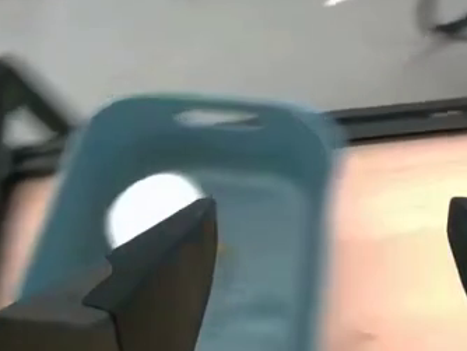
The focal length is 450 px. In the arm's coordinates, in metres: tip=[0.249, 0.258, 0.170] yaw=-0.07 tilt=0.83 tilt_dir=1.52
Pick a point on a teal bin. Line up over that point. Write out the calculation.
Teal bin: at (257, 158)
Spot straight below the gripper: (323, 303)
Offset right in the image ≈ -0.039 m
Offset up in the image ≈ 0.091 m
Image right, in the arm's axes = (cos(yaw), sin(yaw)) = (cos(-0.07), sin(-0.07)) = (0.998, -0.070)
Image up, in the arm's axes = (-sin(yaw), cos(yaw)) = (0.070, 0.998)
Move = offset right × image right + offset up × image up = -0.039 × (0.998, -0.070) + 0.091 × (0.070, 0.998) = (-0.033, 0.094) m
New position = tip + move = (0.249, 0.258) + (-0.033, 0.094) = (0.216, 0.352) m
Length of the move = √((-0.033)² + 0.094²) = 0.100 m
Lined up before moving (within 0.02 m)? 0.100 ≥ 0.02, so no
